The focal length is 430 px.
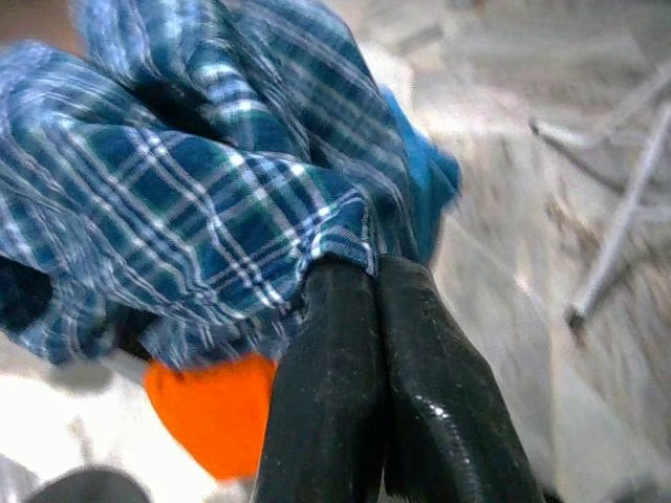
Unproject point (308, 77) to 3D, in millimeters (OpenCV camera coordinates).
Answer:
(-17, -93, 228)

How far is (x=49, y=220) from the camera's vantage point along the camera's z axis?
0.172 m

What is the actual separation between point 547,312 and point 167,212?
91.3 centimetres

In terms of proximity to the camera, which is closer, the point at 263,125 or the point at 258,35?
the point at 263,125

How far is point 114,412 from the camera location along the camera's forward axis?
83.9cm

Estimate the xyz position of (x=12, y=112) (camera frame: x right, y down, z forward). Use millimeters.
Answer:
(-110, -46, 141)

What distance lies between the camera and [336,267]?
8.1 centimetres

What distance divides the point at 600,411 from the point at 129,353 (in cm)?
82.2

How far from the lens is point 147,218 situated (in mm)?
127

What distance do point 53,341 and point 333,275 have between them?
24.7 centimetres

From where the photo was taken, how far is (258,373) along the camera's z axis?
26.4cm

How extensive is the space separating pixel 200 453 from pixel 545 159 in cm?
110.2

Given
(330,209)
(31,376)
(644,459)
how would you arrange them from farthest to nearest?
(31,376)
(644,459)
(330,209)

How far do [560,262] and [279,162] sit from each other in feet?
3.192

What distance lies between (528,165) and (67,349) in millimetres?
1105

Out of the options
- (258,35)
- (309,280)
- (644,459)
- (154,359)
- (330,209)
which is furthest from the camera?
(644,459)

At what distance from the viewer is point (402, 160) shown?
0.758ft

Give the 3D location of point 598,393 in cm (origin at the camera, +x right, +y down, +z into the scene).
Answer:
(48.7, 27.2, 79.3)

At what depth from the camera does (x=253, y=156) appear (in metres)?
0.115

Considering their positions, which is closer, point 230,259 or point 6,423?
point 230,259

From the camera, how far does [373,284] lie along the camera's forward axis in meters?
0.081

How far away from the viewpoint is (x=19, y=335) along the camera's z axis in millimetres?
251

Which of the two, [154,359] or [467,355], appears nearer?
[467,355]
